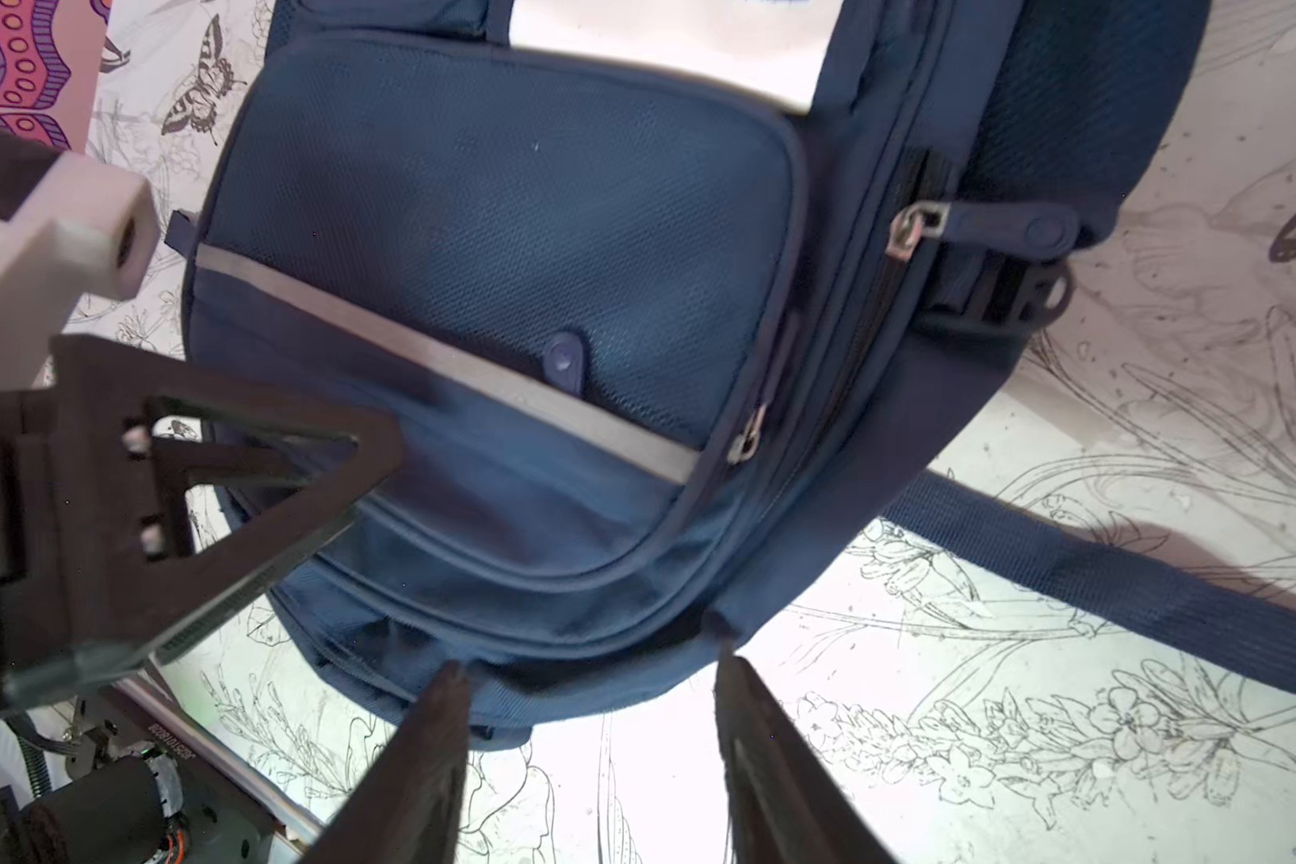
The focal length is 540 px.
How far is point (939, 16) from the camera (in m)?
0.144
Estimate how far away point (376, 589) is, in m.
0.189
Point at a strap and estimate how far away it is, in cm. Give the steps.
Location: (1146, 605)
Edges: (1120, 625), (1146, 556)
Apparent span = sqrt((1146 - 1120)^2 + (625 - 556)^2) = 74 px
True span: about 2.4 cm
Depth = focal length * true span / apparent span = 540 * 2.4 / 74 = 17.5 cm
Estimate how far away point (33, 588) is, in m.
0.099
